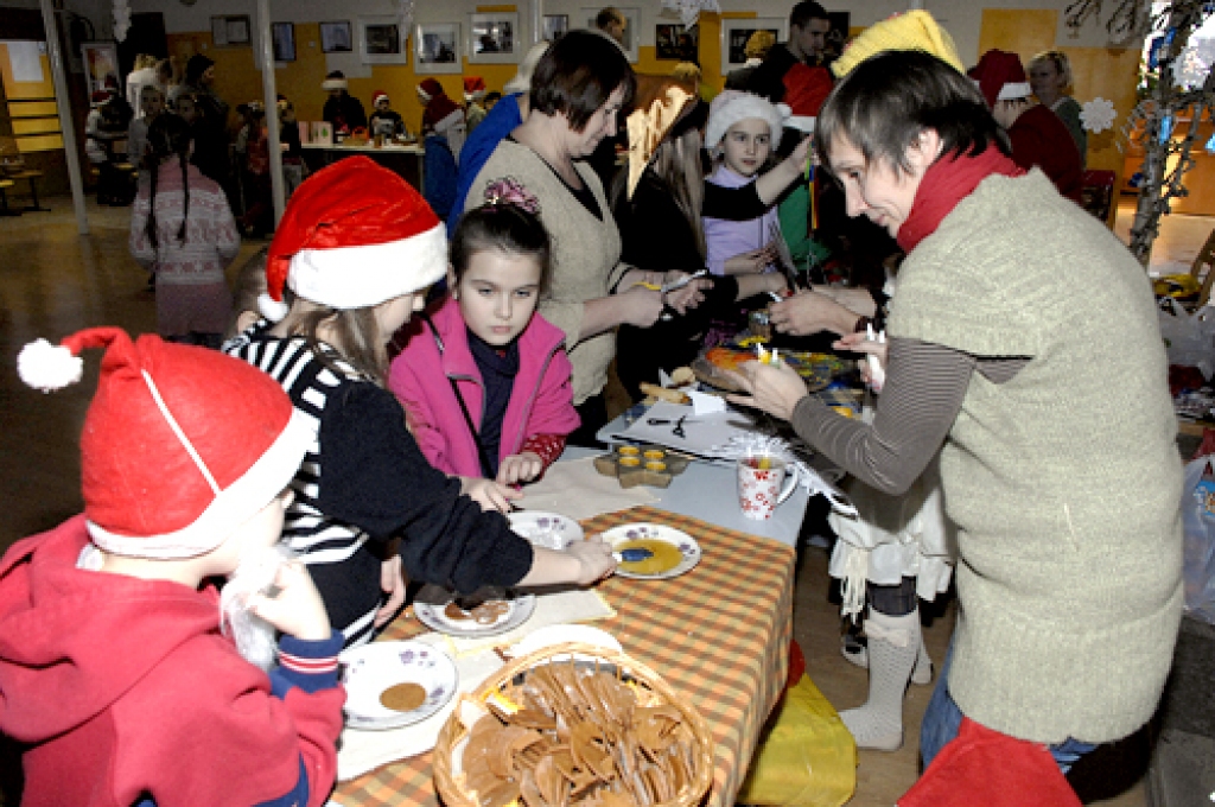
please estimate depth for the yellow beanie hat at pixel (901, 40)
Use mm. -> 1806 millimeters
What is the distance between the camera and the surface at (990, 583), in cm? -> 153.4 centimeters
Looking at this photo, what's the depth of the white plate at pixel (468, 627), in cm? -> 156.2 centimeters
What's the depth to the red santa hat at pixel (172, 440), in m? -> 1.120 meters
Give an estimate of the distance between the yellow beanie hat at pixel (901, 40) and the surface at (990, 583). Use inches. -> 36.9 inches
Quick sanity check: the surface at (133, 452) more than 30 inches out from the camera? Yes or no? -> Yes
